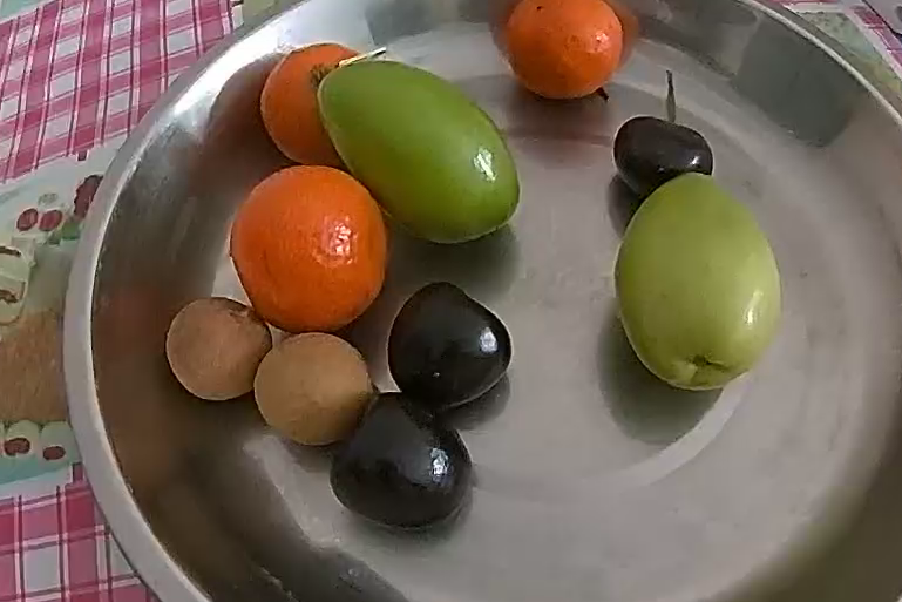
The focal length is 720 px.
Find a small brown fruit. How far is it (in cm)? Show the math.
Location: (313, 390)
Endpoints: (278, 432), (347, 341)
Size in the image = √((347 − 278)² + (432 − 341)²) = 114 px
Physical size ≈ 2.6 cm
Depth = focal length × physical size / size in the image = 720 × 2.6 / 114 = 16.4 cm
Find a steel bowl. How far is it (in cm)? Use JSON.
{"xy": [815, 501], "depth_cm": 14.3}
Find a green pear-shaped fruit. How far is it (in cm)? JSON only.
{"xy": [431, 156], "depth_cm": 16.0}
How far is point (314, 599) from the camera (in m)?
0.149
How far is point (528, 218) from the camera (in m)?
0.189
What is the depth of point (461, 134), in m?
0.160
